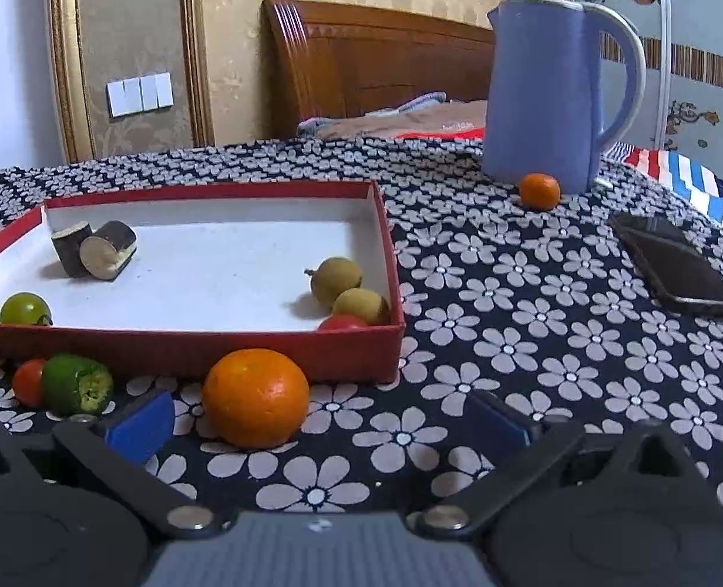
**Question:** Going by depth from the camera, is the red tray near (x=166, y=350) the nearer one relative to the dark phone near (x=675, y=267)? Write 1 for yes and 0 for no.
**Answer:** 1

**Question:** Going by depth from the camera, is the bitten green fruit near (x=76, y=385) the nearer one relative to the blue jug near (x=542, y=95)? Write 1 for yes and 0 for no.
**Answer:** 1

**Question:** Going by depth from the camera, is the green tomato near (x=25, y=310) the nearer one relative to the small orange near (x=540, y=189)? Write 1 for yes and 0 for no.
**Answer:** 1

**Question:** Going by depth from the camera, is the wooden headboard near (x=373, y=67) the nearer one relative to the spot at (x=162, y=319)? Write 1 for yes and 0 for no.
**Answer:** 0

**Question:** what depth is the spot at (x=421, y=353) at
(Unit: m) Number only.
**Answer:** 0.224

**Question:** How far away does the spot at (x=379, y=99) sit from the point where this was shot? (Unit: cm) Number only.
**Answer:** 143.1

